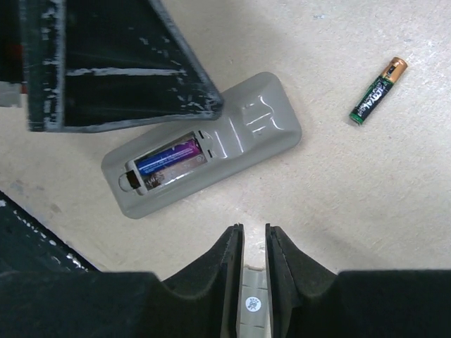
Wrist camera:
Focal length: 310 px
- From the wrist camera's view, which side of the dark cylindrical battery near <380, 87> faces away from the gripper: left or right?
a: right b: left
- a: right
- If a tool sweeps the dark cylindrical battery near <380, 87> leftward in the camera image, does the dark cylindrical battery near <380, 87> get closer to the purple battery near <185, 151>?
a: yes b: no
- a: yes
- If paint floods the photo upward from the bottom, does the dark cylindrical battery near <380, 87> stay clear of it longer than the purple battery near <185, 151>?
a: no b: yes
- b: yes
